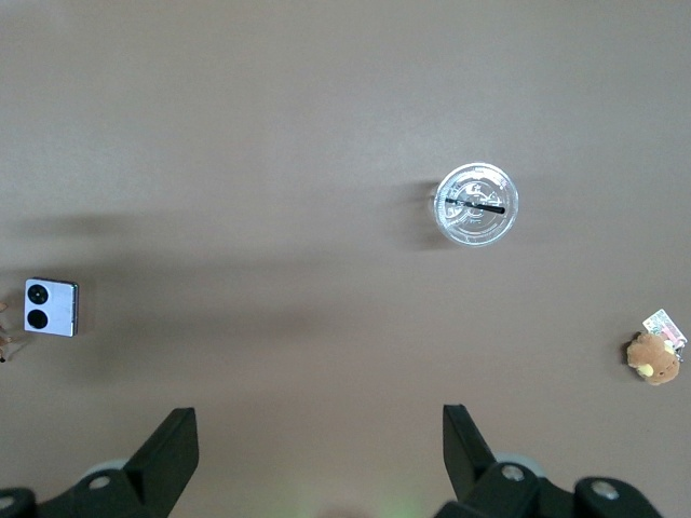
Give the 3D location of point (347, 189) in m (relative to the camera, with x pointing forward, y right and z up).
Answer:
(0.626, -0.002, 0.107)

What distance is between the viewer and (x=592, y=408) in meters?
0.675

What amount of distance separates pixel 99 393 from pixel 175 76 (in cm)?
52.5

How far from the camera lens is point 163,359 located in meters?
0.678

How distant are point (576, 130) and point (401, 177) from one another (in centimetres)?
26.3

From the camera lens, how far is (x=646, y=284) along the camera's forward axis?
640mm

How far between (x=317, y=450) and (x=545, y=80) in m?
0.676

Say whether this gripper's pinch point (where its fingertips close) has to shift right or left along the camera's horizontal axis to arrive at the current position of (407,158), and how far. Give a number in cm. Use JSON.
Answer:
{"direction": "right", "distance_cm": 9.8}

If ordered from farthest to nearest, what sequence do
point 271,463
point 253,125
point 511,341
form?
point 271,463 → point 511,341 → point 253,125

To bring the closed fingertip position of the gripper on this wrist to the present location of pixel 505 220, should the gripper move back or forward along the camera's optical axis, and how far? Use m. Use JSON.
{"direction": "forward", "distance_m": 0.321}

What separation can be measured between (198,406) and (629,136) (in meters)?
0.790

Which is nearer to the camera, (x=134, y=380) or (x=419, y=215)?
(x=419, y=215)

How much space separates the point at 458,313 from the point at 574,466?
0.337 meters

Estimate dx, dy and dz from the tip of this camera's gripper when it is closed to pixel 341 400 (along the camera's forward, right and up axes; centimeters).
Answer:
(51.9, 0.0, -17.0)

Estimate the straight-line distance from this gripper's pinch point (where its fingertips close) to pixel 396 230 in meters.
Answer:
0.490

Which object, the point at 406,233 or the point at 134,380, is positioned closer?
the point at 406,233

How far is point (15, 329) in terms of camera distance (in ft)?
2.214

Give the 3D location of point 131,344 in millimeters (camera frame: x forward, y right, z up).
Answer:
(675, -353, -137)

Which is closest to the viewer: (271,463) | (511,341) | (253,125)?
(253,125)

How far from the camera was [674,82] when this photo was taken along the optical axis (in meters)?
0.591

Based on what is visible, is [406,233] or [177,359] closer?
[406,233]

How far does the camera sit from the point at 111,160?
24.67 inches

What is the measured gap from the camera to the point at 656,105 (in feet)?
1.957

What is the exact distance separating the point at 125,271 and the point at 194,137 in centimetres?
23.7

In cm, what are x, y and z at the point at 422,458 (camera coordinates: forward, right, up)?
(69.7, 12.5, -33.1)

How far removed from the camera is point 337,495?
0.712 meters

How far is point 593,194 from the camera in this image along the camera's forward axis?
61.9 cm
